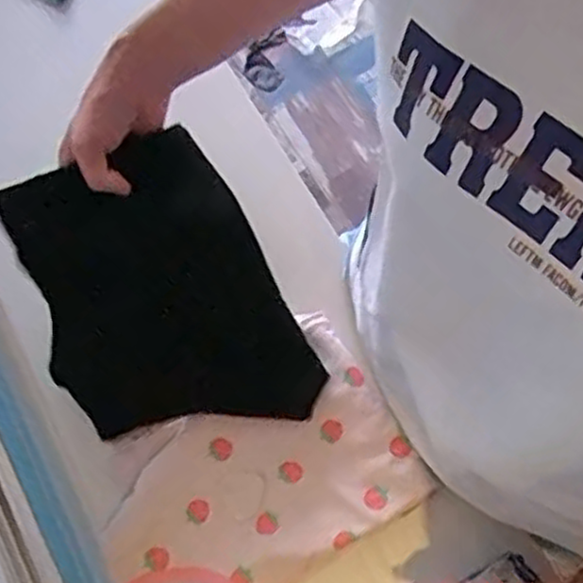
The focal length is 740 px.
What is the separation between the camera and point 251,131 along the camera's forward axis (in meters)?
1.00

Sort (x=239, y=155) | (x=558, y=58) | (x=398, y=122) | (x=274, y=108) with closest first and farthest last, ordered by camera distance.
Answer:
(x=558, y=58), (x=398, y=122), (x=239, y=155), (x=274, y=108)

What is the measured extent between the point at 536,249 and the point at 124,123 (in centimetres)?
44.2

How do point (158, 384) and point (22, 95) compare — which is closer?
point (158, 384)

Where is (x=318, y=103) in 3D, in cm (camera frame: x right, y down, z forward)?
(7.0, -48.2, 191.6)

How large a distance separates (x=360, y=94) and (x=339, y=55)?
15.5cm

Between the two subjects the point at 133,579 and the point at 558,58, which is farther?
the point at 133,579

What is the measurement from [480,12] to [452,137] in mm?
38

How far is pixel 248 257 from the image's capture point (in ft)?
2.16

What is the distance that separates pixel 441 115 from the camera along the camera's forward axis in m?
0.24

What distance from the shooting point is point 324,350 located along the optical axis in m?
0.66

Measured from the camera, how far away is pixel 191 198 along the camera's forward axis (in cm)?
64.6

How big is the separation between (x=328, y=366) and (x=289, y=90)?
142.4 cm

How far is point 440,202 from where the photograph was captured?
0.26 meters

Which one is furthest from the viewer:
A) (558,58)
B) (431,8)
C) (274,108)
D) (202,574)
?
(274,108)

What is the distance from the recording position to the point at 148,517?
0.63 meters

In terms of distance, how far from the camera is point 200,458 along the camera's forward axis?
64.0 centimetres

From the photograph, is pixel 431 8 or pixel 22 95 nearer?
pixel 431 8

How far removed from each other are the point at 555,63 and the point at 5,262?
3.430 ft

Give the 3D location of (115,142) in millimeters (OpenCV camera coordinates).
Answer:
(-141, -119, 610)

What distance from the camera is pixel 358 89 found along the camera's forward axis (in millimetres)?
1898

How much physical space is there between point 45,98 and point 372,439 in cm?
78.6

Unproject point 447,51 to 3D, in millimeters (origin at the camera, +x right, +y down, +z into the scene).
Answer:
(50, -77, 239)
